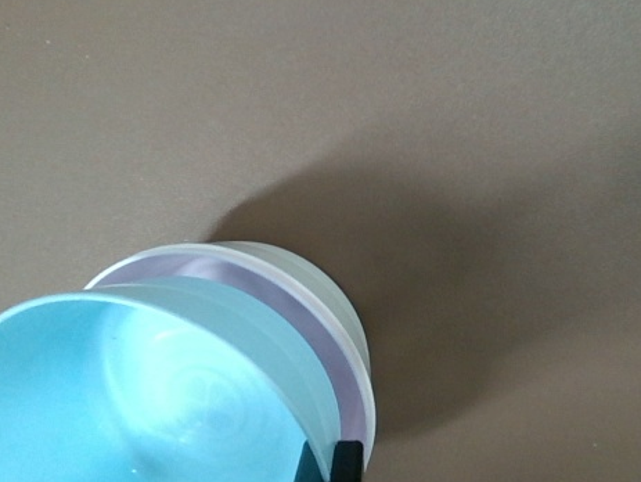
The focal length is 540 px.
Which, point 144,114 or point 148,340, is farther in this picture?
point 144,114

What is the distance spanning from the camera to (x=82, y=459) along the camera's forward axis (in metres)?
0.193

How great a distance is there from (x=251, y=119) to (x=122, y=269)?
2.87 inches

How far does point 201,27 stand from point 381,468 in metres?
0.193

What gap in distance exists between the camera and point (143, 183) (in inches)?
8.87

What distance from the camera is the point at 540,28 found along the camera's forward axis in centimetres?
17.2

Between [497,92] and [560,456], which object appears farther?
[560,456]

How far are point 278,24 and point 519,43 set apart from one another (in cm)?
8.3

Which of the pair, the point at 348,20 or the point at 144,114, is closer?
the point at 348,20

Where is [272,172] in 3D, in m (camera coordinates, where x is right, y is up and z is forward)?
(-0.018, 0.026, 0.209)

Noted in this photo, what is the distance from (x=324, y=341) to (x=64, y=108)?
0.143 meters

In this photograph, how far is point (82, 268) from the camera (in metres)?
0.245

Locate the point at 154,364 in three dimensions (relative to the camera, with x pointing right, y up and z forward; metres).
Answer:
(-0.060, -0.045, 0.198)

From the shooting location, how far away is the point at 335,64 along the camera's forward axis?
7.58 inches

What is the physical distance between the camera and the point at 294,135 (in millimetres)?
203

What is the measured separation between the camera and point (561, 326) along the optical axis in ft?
0.631

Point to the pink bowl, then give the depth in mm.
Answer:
(339,358), 181 mm

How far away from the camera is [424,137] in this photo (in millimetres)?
190
